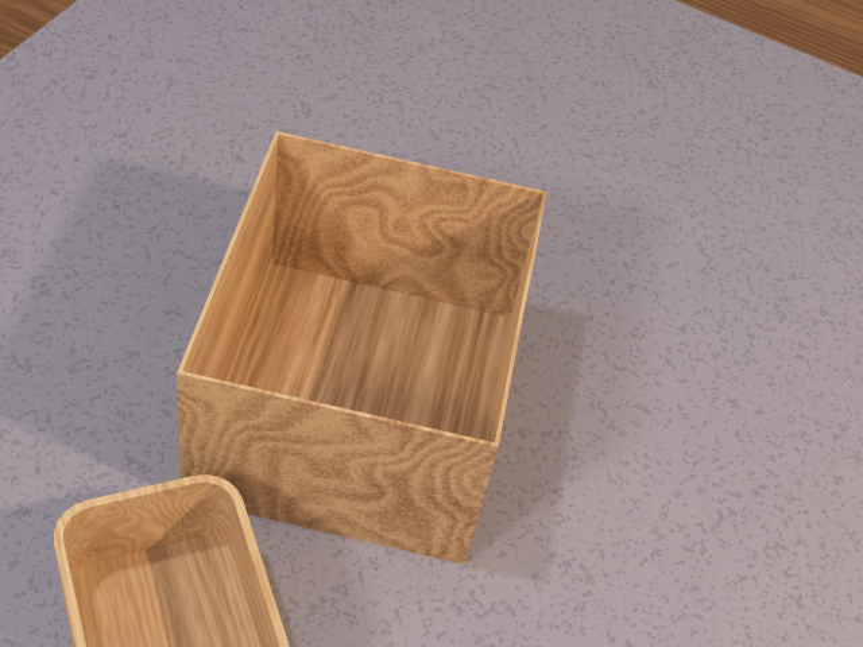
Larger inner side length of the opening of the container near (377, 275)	18.2 centimetres
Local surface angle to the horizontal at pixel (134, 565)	0 degrees
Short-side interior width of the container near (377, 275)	15.7 centimetres
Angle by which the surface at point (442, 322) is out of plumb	90 degrees
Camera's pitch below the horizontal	49 degrees
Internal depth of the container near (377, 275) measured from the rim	11.1 centimetres
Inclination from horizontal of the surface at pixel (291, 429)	90 degrees
